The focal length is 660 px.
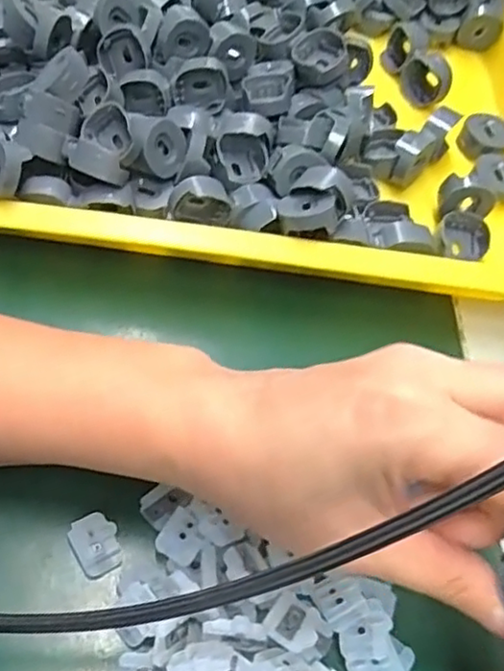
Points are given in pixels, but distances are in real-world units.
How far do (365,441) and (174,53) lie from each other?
244 millimetres

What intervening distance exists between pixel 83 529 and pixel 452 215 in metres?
0.24

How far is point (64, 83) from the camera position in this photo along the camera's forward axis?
0.30 metres

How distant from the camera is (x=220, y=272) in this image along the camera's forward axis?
1.070ft

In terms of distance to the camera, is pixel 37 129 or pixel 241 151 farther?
pixel 241 151

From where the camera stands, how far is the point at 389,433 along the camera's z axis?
0.18 metres

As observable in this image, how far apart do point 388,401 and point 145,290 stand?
6.73 inches

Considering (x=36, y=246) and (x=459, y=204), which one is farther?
(x=459, y=204)

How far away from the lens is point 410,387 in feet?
0.60

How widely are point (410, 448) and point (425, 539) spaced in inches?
1.55

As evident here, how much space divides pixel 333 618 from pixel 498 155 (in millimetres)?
268

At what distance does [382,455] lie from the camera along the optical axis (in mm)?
181

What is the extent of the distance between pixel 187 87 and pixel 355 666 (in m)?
0.27

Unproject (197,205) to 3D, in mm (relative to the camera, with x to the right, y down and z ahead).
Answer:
(-28, -60, 316)

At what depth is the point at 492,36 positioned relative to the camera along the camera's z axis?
17.95 inches

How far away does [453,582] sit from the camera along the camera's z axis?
0.654ft

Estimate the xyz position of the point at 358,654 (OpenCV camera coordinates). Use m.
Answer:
(0.036, 0.111, 0.229)

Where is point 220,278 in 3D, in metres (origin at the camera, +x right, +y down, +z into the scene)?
(-0.017, -0.027, 0.324)

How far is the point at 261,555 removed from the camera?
24.7 centimetres

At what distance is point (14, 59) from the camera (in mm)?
329
